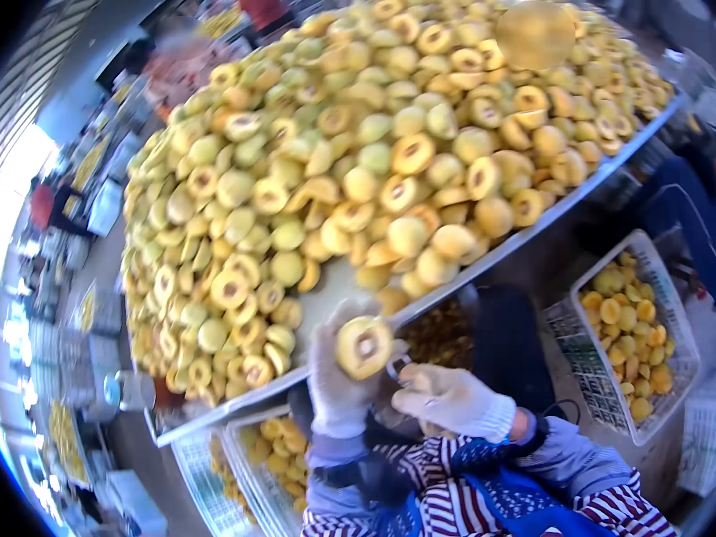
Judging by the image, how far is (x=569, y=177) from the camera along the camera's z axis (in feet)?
1.259

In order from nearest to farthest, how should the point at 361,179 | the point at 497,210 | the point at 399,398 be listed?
the point at 399,398 < the point at 497,210 < the point at 361,179

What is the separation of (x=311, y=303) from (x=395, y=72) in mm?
512

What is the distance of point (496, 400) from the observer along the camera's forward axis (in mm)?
237

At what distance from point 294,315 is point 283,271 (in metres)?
0.091

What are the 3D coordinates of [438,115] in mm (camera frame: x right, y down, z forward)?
(133, -262, 406)

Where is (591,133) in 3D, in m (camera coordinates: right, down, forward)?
(0.497, -0.293, 0.376)

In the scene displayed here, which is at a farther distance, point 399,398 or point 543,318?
point 543,318

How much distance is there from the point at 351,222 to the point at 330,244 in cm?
6.0

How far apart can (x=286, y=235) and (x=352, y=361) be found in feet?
0.974

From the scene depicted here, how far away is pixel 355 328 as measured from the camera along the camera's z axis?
30.3 cm

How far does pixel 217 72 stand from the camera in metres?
0.456

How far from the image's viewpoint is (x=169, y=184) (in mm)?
490

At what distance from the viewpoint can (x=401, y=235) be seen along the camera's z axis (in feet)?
1.424

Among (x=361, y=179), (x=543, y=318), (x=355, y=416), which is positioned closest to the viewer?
(x=355, y=416)

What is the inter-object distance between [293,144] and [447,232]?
0.307m

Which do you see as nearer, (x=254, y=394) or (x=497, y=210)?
(x=497, y=210)

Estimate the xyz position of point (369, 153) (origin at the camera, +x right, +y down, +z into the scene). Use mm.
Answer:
(19, -204, 460)

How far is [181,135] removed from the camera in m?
0.421

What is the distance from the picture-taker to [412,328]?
806mm

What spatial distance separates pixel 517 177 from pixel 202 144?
59.0 cm

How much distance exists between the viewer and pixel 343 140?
0.473 metres

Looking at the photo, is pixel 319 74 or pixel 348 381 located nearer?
pixel 348 381
